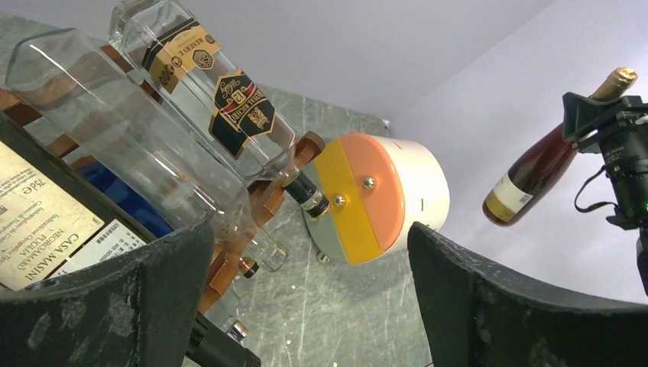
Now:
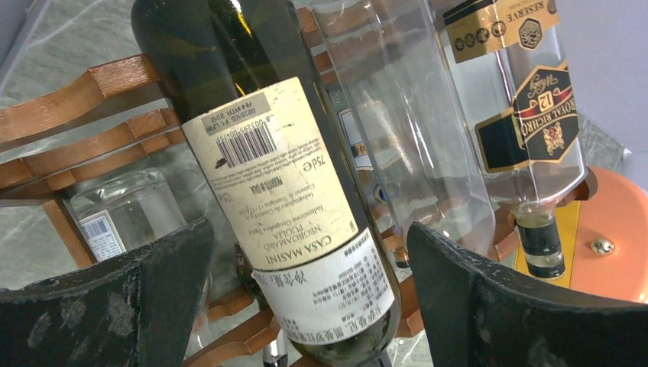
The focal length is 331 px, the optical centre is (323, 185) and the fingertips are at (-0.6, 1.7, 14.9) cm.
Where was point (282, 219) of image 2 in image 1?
[22, 237]
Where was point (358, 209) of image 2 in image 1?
[97, 207]
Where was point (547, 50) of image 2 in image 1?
[222, 65]
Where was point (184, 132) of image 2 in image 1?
out of view
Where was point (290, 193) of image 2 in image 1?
[19, 214]
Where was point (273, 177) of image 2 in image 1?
out of view
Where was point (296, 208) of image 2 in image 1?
[31, 223]
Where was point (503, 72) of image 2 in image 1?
[199, 87]
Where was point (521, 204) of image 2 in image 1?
[265, 170]
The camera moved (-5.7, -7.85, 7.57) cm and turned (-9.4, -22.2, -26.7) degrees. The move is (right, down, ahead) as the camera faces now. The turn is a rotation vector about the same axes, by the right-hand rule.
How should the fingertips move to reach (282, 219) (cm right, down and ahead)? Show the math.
Match in image 1: (22, 237)
Lens distortion: small
Corrected for the turn = (22, 237) rotated by (9.4, 22.2, 26.7) degrees = (214, 92)
Parallax in y = 92 - 219 = -127 px
Pixels from centre = 92 - 185 = -93 px
Depth = (focal length * move down - pixels from centre * move ahead) / parallax = (331 * (-7.85) - (-93) * 7.57) / (-127) = (-2598.35 - (-704.01)) / (-127) = -1894.34 / (-127) = 14.9 cm
Right of the camera = (x - centre x) * depth / focal length = (282 - 323) * 14.9 / 331 = -1.8 cm
Down from the camera = (y - centre y) * depth / focal length = (219 - 185) * 14.9 / 331 = 1.5 cm
Offset = (right, down, depth) - fingertips = (-1.8, 1.5, 14.9) - (-0.6, 1.7, 14.9) = (-1.2, -0.2, 0.0) cm
Between the fingers? yes
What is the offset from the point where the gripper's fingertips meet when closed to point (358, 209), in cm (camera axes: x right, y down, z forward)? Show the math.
Match in image 1: (97, 207)
Lens distortion: small
Corrected for the turn = (97, 207) rotated by (9.4, 22.2, 26.7) degrees = (269, 91)
Parallax in y = 91 - 209 = -118 px
Pixels from centre = 91 - 185 = -94 px
Depth = (focal length * move down - pixels from centre * move ahead) / parallax = (331 * (-7.85) - (-94) * 7.57) / (-118) = (-2598.35 - (-711.58)) / (-118) = -1886.77 / (-118) = 16.0 cm
Right of the camera = (x - centre x) * depth / focal length = (358 - 323) * 16.0 / 331 = 1.7 cm
Down from the camera = (y - centre y) * depth / focal length = (209 - 185) * 16.0 / 331 = 1.2 cm
Offset = (right, down, depth) - fingertips = (1.7, 1.2, 16.0) - (-0.6, 1.7, 14.9) = (2.3, -0.5, 1.1) cm
Between the fingers? maybe
